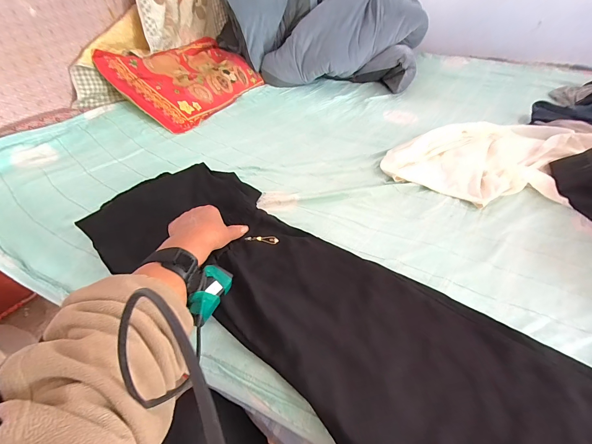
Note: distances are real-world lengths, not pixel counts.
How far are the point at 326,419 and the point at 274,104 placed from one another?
3.010 feet

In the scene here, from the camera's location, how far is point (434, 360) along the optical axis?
378mm

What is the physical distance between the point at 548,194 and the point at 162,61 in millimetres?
1116

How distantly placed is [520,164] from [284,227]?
21.54 inches

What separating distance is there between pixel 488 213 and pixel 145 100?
93.6 cm

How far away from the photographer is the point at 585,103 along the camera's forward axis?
0.823 metres

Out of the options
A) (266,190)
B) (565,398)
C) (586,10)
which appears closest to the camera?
(565,398)

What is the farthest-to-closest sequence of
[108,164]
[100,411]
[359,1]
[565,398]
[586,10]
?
[586,10] → [359,1] → [108,164] → [565,398] → [100,411]

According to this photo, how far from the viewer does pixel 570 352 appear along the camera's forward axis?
15.29 inches

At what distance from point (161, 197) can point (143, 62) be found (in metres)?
0.604

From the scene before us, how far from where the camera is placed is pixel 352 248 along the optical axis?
1.746 feet

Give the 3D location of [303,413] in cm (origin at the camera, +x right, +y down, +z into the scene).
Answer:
(0.9, 22.8, 35.6)

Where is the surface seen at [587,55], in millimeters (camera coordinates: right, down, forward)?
(1274, -730, 1305)

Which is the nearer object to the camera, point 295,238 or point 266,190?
point 295,238

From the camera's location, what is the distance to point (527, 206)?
606 millimetres

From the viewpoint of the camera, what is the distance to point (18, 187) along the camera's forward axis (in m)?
0.646

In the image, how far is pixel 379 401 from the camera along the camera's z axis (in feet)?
1.134

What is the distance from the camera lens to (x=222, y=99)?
38.23 inches

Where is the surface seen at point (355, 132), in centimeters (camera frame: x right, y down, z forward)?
(17.2, -25.8, 86.1)

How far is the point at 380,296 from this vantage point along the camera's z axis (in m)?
0.440

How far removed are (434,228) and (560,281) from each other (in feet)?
0.656

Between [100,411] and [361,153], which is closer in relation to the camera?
[100,411]

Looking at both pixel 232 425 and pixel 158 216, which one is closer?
pixel 232 425
